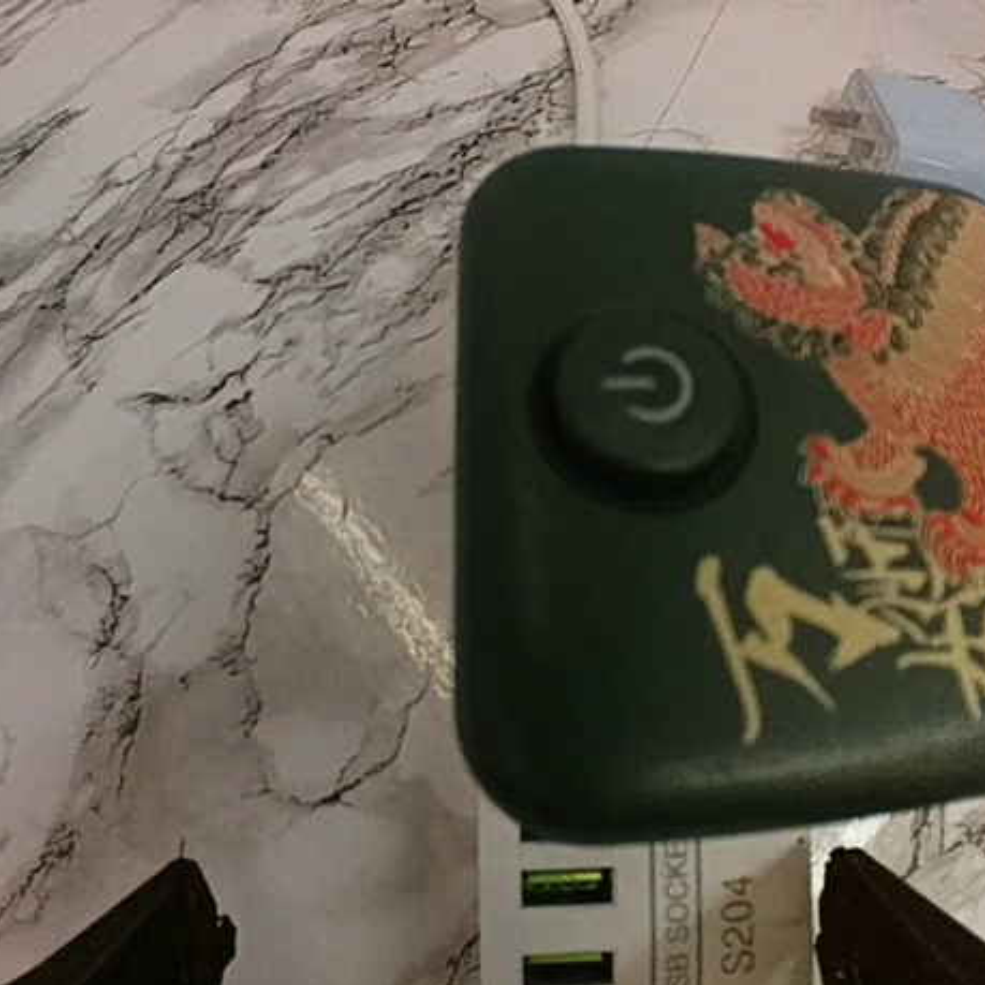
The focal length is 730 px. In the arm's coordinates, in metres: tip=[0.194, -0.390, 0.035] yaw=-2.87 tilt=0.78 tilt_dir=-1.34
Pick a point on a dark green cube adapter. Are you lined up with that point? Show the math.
Dark green cube adapter: at (795, 567)
Spot straight below the gripper: (518, 907)
Offset right in the image ≈ 0.017 m
Offset up in the image ≈ 0.030 m
Image right, in the arm's axes = (cos(yaw), sin(yaw)) = (cos(-2.87), sin(-2.87)) = (-0.963, -0.268)
Image up, in the arm's axes = (-sin(yaw), cos(yaw)) = (0.268, -0.963)
Move = offset right * image right + offset up * image up = 0.017 * (-0.963, -0.268) + 0.030 * (0.268, -0.963) = (-0.008, -0.033) m
New position = tip + move = (0.194, -0.390) + (-0.008, -0.033) = (0.186, -0.423) m
Distance to move = sqrt((-0.008)^2 + (-0.033)^2) = 0.034 m
Lined up (within 0.02 m)? 0.034 >= 0.02, so no
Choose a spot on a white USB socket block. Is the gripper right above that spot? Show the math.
White USB socket block: at (672, 934)
Spot straight below the gripper: (518, 907)
Offset right in the image ≈ 0.021 m
Offset up in the image ≈ -0.005 m
Image right, in the arm's axes = (cos(yaw), sin(yaw)) = (cos(-2.87), sin(-2.87)) = (-0.963, -0.268)
Image up, in the arm's axes = (-sin(yaw), cos(yaw)) = (0.268, -0.963)
Move = offset right * image right + offset up * image up = 0.021 * (-0.963, -0.268) + (-0.005) * (0.268, -0.963) = (-0.022, -0.001) m
New position = tip + move = (0.194, -0.390) + (-0.022, -0.001) = (0.172, -0.391) m
Distance to move = sqrt((-0.022)^2 + (-0.001)^2) = 0.022 m
Lined up (within 0.02 m)? 0.022 >= 0.02, so no
